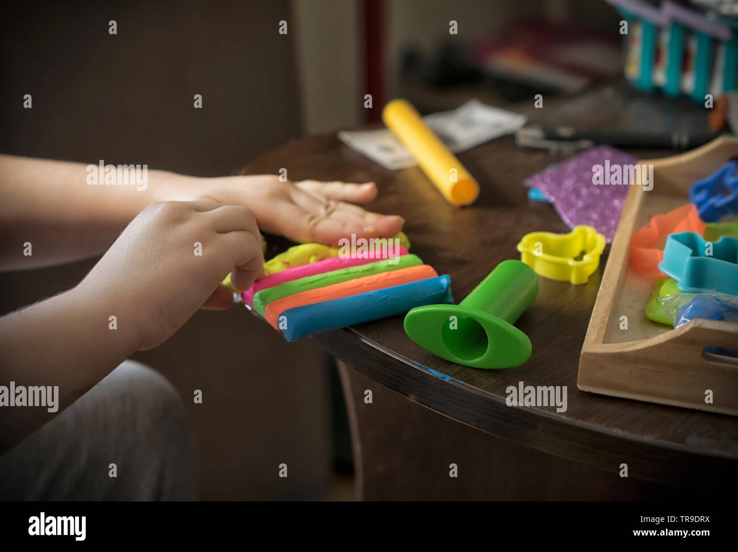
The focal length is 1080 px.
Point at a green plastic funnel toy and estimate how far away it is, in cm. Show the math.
Position in the image: (479, 320)
Edges: (422, 347), (537, 292)
Apparent size = sqrt((537 - 422)**2 + (347 - 292)**2) = 127 px
Actual size ~ 6.4 cm
Depth = focal length * actual size / apparent size = 1080 * 6.4 / 127 = 54.4 cm
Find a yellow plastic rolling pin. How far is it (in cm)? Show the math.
Position in the image: (430, 153)
Edges: (388, 103), (472, 202)
Apparent size = sqrt((472 - 388)**2 + (202 - 103)**2) = 130 px
Actual size ~ 9.0 cm
Depth = focal length * actual size / apparent size = 1080 * 9.0 / 130 = 74.8 cm
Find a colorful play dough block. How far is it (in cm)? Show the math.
Position in the image: (364, 307)
Edges: (279, 326), (450, 286)
Apparent size = sqrt((450 - 279)**2 + (326 - 286)**2) = 176 px
Actual size ~ 9.3 cm
Depth = focal length * actual size / apparent size = 1080 * 9.3 / 176 = 57.1 cm
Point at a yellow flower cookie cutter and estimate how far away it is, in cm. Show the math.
Position in the image: (563, 253)
Edges: (520, 254), (602, 253)
Apparent size = sqrt((602 - 520)**2 + (254 - 253)**2) = 82 px
Actual size ~ 4.7 cm
Depth = focal length * actual size / apparent size = 1080 * 4.7 / 82 = 61.9 cm
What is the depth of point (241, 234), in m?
0.570
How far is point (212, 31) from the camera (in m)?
0.953
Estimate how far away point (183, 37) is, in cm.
92.5
